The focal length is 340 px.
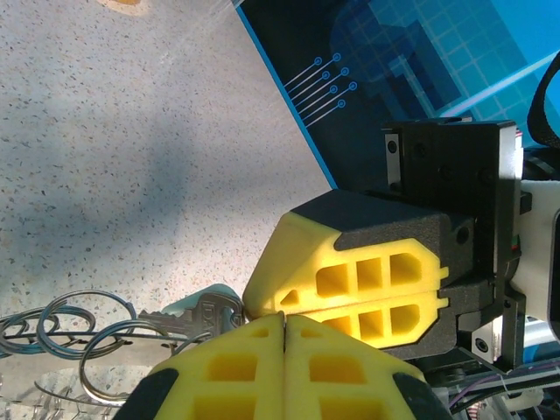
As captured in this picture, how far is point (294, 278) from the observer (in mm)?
106

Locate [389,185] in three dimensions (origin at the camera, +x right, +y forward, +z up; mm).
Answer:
(52, 162, 12)

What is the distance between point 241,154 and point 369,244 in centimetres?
38.8

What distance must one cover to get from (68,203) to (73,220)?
1.3 cm

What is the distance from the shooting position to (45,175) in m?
0.237

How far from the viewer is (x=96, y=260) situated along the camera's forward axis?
0.786 feet

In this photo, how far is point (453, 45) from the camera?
64.1cm

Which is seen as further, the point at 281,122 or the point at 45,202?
the point at 281,122

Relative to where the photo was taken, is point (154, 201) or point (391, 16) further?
point (391, 16)

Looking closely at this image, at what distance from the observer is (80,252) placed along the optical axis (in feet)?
0.763

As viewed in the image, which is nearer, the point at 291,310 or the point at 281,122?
the point at 291,310

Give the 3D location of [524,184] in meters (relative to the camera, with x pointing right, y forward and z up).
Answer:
(0.088, 0.121, 0.009)

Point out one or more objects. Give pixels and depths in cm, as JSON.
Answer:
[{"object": "pale-headed key", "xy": [206, 304], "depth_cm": 11.6}]

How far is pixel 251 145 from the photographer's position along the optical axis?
51.1 cm

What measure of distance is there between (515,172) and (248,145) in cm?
42.3

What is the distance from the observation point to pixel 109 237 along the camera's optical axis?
0.256 m

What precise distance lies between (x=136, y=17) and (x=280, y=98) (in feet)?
1.131

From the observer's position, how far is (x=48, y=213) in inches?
8.93
